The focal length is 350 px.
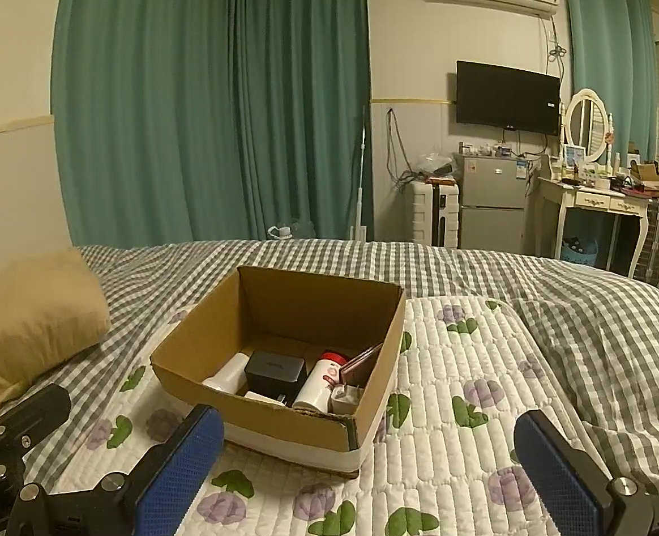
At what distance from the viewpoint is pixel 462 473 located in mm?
261

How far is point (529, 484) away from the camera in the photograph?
0.731ft

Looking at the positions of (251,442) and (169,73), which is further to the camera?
(169,73)

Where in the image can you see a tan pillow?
(37, 324)

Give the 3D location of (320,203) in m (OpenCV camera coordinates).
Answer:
(-0.072, -0.462, 2.489)

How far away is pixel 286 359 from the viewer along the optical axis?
0.400 metres

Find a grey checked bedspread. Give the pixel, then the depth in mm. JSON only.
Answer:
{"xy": [597, 335], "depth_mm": 305}

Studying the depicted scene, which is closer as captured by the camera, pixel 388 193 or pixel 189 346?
pixel 189 346

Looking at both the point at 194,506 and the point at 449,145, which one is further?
the point at 449,145

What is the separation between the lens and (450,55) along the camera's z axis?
1950mm

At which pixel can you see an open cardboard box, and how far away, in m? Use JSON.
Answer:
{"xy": [280, 426], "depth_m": 0.267}

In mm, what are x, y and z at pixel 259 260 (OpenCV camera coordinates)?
(-145, -17, 713)

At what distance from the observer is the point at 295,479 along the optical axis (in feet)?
0.970

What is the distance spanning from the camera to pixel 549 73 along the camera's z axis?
5.992 feet

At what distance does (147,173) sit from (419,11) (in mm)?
1991

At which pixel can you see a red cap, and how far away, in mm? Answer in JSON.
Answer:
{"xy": [332, 357], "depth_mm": 378}

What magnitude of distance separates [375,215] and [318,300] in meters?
2.078

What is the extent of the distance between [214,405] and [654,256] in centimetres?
273.5

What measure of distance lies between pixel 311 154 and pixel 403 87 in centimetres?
79.8

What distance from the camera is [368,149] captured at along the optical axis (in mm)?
2307

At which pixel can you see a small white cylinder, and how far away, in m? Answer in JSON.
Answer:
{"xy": [226, 375], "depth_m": 0.384}

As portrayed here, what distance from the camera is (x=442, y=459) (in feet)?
0.920
